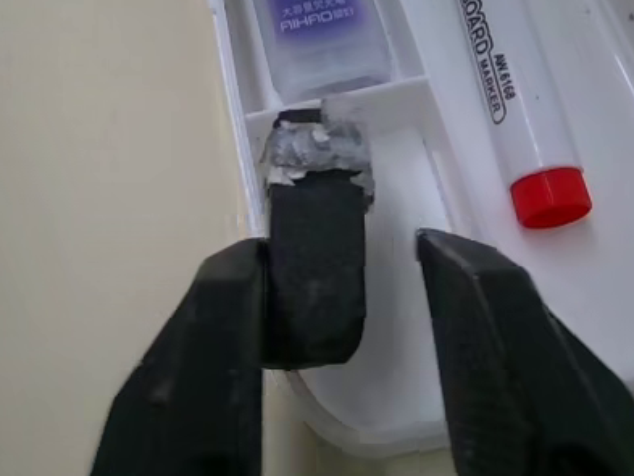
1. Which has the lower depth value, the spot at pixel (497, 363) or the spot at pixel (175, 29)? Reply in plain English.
The nearer one is the spot at pixel (497, 363).
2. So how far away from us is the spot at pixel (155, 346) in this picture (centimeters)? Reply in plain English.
Maybe 7.2 cm.
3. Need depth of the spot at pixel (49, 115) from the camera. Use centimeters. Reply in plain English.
14.4 cm.
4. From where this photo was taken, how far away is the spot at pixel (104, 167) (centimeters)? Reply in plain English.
Around 13.9 cm.
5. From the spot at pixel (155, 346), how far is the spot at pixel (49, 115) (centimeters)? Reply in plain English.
About 9.4 cm, straight-line.
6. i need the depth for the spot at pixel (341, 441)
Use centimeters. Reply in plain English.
11.3 cm from the camera.
